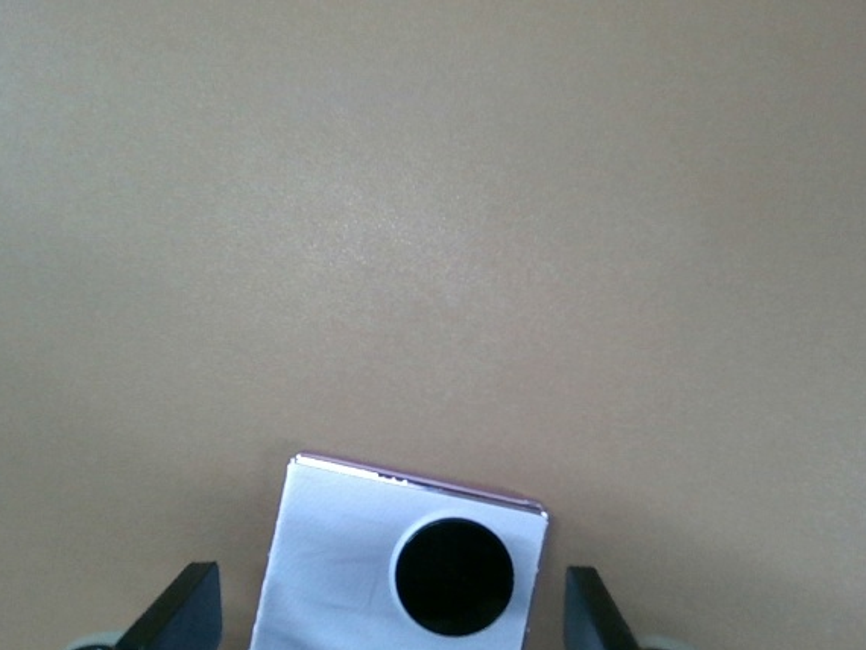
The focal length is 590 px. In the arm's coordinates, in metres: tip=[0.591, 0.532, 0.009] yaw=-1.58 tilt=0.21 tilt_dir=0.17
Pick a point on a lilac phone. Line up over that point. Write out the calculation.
Lilac phone: at (388, 594)
Spot straight below the gripper: (398, 580)
Error right in the picture ≈ -0.002 m
Error up in the picture ≈ -0.002 m
Picture right, in the arm's axes = (cos(yaw), sin(yaw)) = (cos(-1.58), sin(-1.58)) = (-0.009, -1.000)
Picture up, in the arm's axes = (-sin(yaw), cos(yaw)) = (1.000, -0.009)
Move = error right × picture right + error up × picture up = -0.002 × (-0.009, -1.000) + (-0.002) × (1.000, -0.009) = (-0.002, 0.002) m
New position = tip + move = (0.591, 0.532) + (-0.002, 0.002) = (0.589, 0.534) m
Distance to move = √((-0.002)² + 0.002²) = 0.003 m
Already lined up (within 0.02 m)? 0.003 < 0.02, so yes
